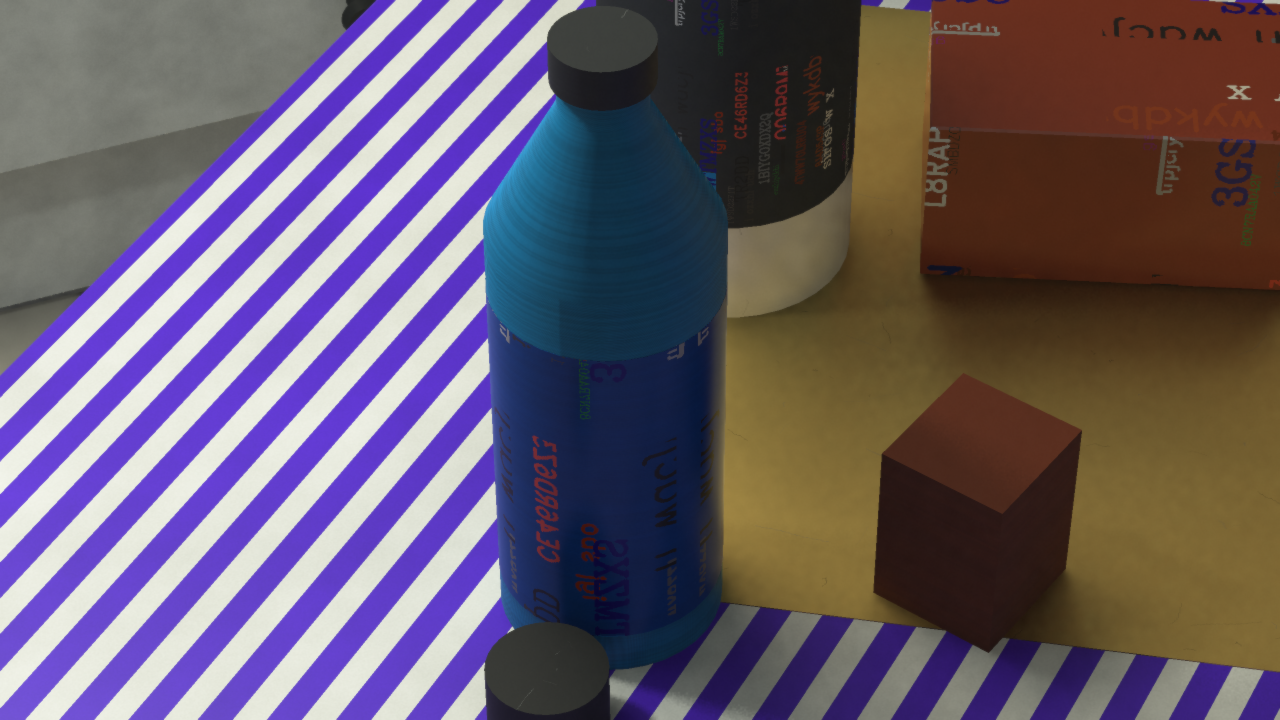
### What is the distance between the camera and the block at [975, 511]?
96.6 cm

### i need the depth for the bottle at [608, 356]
90.9 cm

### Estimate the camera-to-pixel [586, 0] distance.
125.4 cm

